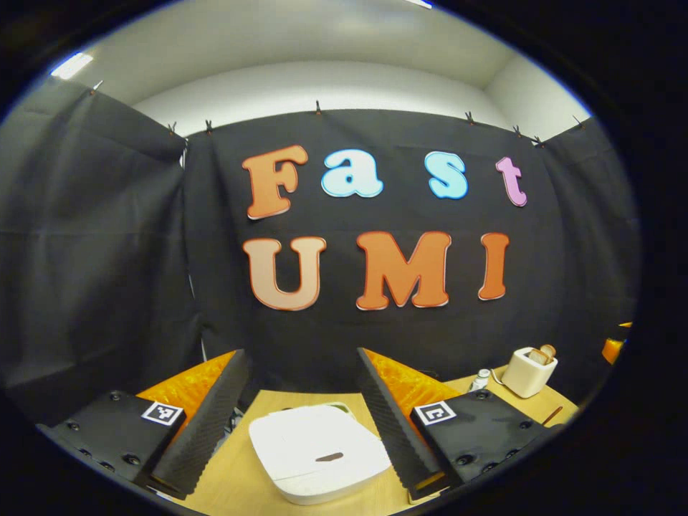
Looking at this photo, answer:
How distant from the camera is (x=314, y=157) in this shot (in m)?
0.793

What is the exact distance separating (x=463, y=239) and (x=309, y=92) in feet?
3.305

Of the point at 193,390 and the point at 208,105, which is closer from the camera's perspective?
the point at 193,390

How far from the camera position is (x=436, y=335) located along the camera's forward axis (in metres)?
0.780

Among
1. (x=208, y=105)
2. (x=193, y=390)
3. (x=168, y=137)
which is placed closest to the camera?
(x=193, y=390)

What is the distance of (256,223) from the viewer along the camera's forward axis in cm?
79.4

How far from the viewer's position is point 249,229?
795 millimetres

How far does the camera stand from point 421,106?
2.772 ft

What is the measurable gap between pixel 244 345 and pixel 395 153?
1.049 m

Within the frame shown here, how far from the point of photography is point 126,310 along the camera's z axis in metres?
0.451

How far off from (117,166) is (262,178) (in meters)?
0.574

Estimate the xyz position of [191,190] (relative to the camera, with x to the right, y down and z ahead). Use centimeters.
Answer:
(-64.1, -33.8, 79.1)

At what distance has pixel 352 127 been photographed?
31.28 inches

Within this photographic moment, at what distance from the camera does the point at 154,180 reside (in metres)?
0.630

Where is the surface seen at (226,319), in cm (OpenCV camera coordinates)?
(-46.1, 28.4, 80.3)

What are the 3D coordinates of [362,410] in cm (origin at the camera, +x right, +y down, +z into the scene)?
(9.1, 55.7, 59.3)

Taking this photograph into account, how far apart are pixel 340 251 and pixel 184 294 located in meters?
0.667

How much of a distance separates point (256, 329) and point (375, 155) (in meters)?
0.885

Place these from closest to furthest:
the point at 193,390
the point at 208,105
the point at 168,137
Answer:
the point at 193,390
the point at 168,137
the point at 208,105

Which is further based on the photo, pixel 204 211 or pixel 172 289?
pixel 204 211

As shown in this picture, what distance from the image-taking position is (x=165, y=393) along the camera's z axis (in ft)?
0.218

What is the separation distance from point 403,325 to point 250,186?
0.826 m

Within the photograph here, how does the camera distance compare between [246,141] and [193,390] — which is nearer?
[193,390]
